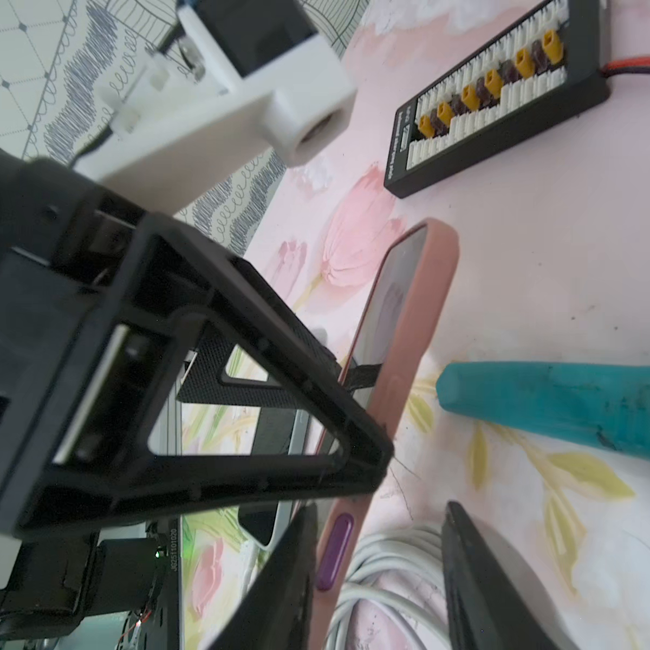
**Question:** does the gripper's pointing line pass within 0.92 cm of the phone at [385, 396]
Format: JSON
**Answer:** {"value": false}

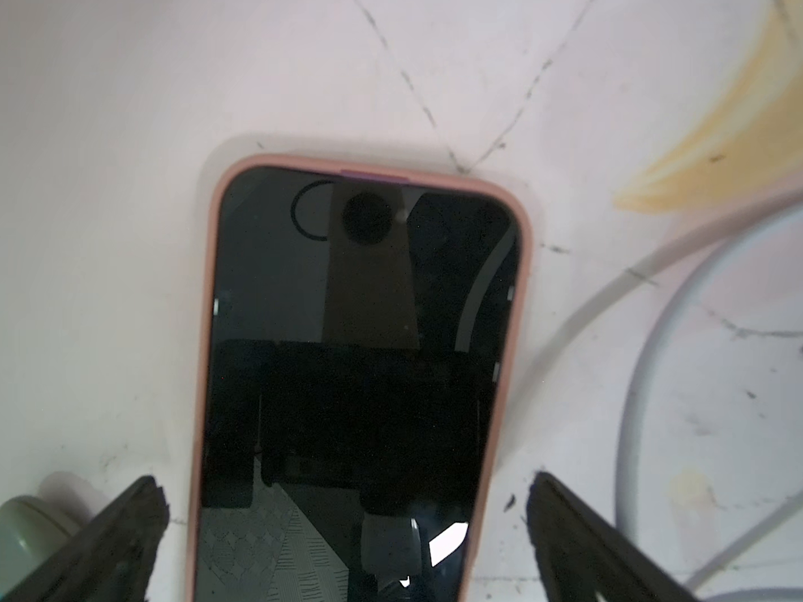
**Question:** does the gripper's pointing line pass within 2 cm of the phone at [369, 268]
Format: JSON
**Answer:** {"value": false}

